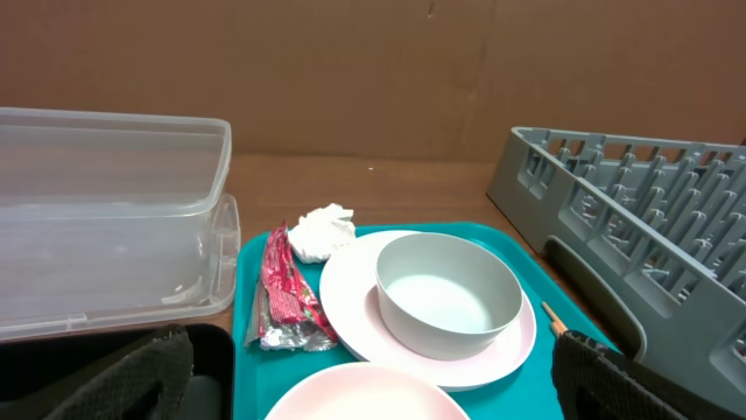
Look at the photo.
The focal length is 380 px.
Prompt: fingertips to the bowl at (449, 287) under 40 centimeters?
Response: Yes.

